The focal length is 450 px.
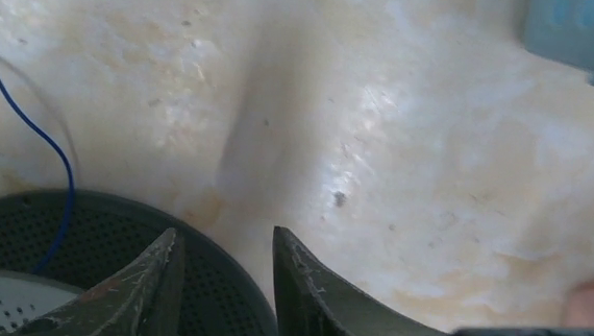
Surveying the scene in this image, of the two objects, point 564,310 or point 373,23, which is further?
point 564,310

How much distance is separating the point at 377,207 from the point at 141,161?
0.330 feet

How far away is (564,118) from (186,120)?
0.14 m

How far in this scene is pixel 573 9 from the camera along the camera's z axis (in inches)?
5.34

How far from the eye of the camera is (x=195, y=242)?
19.3cm

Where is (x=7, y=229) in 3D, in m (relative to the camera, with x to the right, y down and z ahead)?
(-0.130, 0.027, 0.186)

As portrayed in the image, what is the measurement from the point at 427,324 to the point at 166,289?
0.15m

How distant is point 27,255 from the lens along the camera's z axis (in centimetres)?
19.0

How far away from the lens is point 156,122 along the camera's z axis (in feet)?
0.58

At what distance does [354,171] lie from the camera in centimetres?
18.7

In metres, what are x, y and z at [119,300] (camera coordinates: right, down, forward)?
(-0.034, 0.025, 0.082)

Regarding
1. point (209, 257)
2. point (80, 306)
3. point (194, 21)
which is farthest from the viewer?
point (209, 257)

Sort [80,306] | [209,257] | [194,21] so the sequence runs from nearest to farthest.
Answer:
[80,306], [194,21], [209,257]

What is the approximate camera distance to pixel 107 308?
3.05 inches

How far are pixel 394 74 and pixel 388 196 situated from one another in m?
0.05

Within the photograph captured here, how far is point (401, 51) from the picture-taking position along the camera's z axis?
172 mm

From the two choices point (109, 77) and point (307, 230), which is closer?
point (109, 77)

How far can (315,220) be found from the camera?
194 mm

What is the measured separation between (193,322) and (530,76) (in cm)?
17.3

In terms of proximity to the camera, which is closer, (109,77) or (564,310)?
(109,77)

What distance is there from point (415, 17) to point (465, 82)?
3.1 centimetres

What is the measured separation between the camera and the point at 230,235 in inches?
7.70

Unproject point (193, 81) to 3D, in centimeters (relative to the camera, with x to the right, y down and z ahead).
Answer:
(-4.1, -3.3, 17.2)
